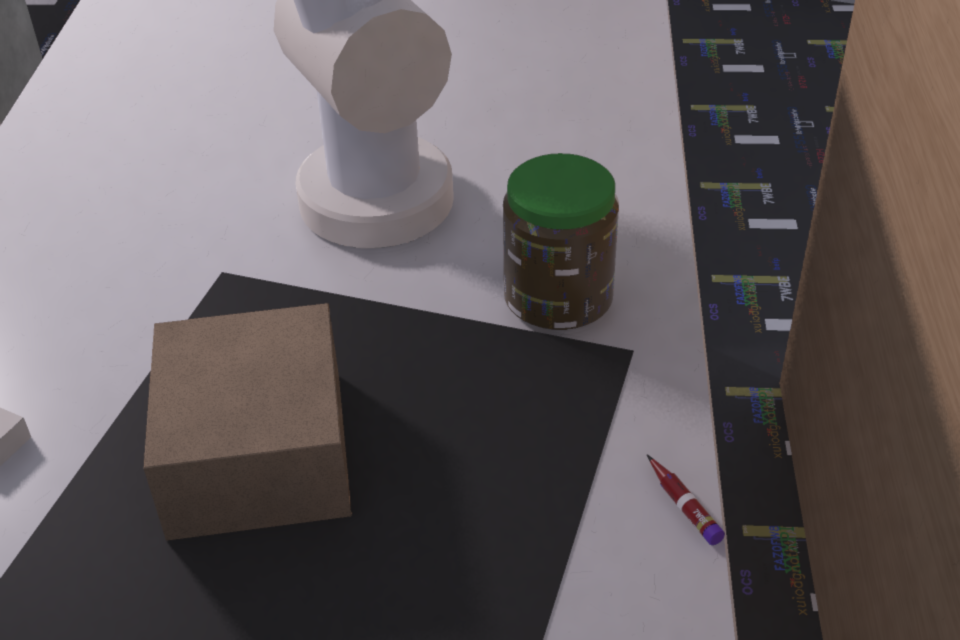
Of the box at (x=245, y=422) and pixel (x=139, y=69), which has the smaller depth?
Weighing the box at (x=245, y=422) against pixel (x=139, y=69) for camera distance, the nearer is the box at (x=245, y=422).

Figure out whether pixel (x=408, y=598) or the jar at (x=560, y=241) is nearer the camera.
Of the jar at (x=560, y=241) and pixel (x=408, y=598), the camera is closer to pixel (x=408, y=598).

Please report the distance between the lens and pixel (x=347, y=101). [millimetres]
From the lens, pixel (x=347, y=101) is about 964 mm away.

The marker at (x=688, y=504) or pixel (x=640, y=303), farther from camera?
Ranking the marker at (x=688, y=504) and pixel (x=640, y=303) by depth, the farther comes out as pixel (x=640, y=303).

